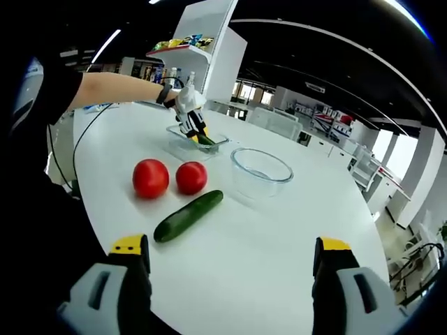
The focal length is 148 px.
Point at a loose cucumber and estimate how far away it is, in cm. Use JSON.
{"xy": [189, 216], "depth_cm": 21.4}
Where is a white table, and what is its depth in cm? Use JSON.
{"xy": [279, 237], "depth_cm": 24.8}
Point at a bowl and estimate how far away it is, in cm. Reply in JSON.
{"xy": [262, 170], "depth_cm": 44.0}
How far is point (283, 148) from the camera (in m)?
0.777
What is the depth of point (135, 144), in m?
0.414
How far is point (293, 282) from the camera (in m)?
0.164
